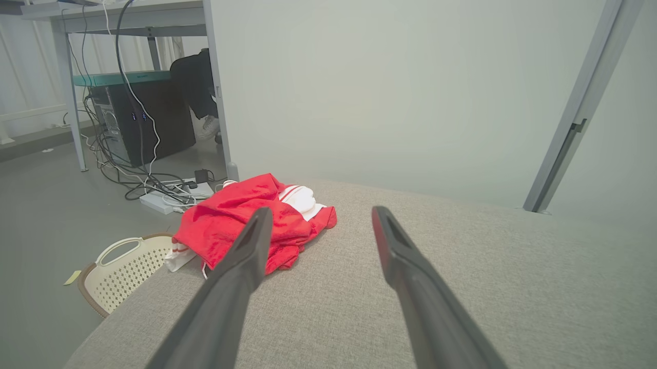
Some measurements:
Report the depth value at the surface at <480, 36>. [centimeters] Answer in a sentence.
The surface at <480, 36> is at a depth of 57.4 centimeters.

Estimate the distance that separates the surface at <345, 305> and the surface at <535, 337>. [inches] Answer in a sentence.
The distance separating the surface at <345, 305> and the surface at <535, 337> is roughly 7.0 inches.

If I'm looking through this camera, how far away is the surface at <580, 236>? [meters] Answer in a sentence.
Along the camera's viewing axis, the surface at <580, 236> is 0.373 meters out.

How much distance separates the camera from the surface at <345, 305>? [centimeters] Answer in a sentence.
From the viewpoint of this photo, the surface at <345, 305> is 25.3 centimeters away.

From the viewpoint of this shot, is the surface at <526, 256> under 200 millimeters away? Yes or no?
no

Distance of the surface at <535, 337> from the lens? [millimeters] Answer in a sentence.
Along the camera's viewing axis, the surface at <535, 337> is 222 millimeters out.

